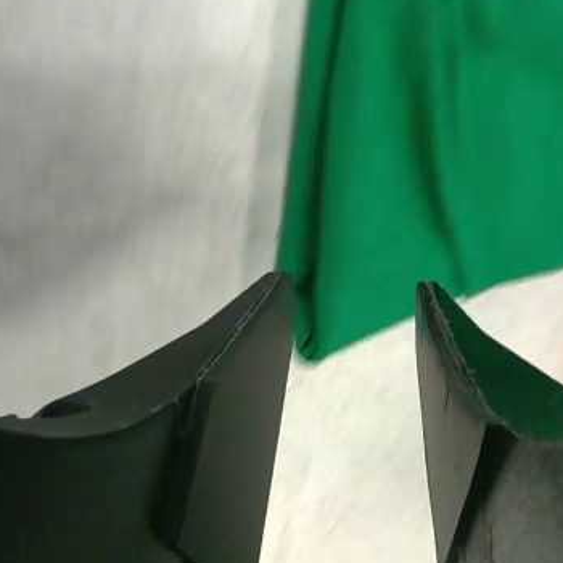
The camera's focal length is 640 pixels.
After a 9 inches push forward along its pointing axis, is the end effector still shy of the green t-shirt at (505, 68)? Nope.
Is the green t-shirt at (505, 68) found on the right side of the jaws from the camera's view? Yep.
